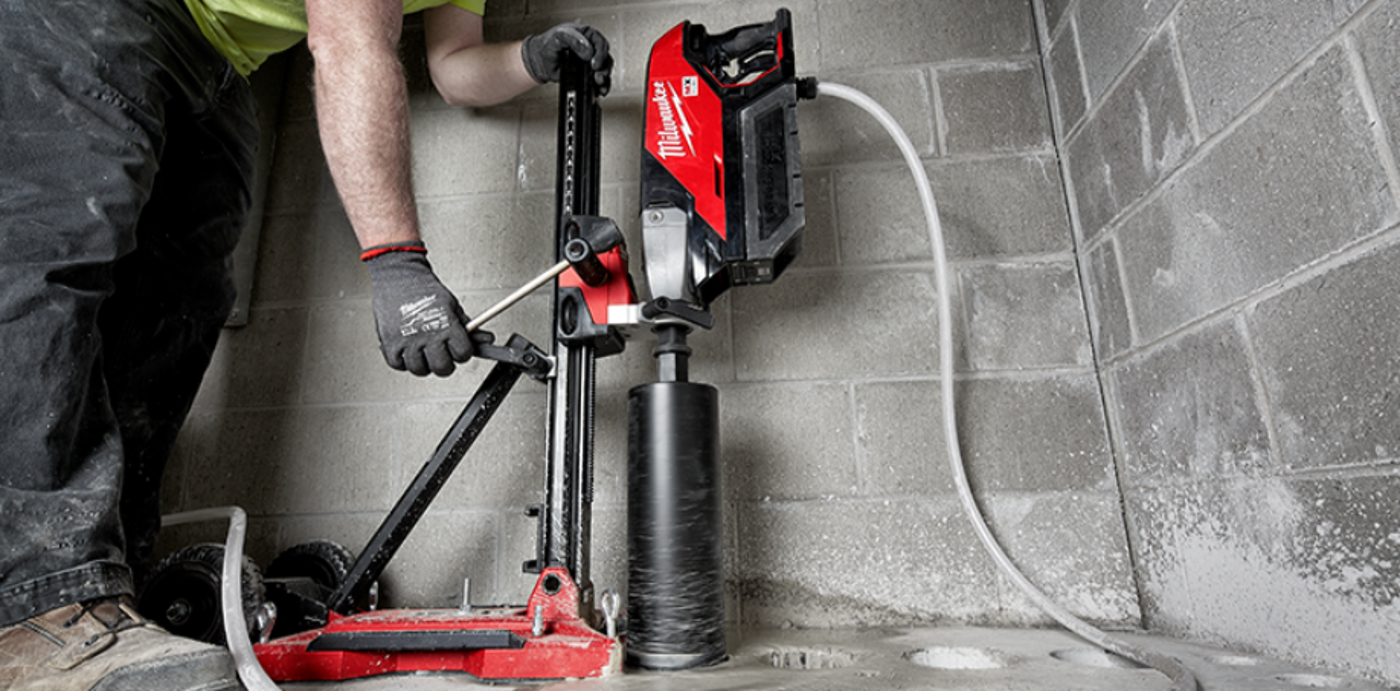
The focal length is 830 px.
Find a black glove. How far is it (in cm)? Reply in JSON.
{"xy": [417, 311], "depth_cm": 115.0}
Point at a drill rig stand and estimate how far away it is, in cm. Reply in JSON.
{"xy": [668, 417], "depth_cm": 113.7}
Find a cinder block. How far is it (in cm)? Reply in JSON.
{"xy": [862, 563], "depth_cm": 141.0}
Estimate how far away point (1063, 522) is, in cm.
139.2
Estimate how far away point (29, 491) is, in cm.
94.5
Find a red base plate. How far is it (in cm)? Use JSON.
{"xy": [455, 642], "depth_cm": 104.2}
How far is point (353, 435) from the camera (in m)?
1.559
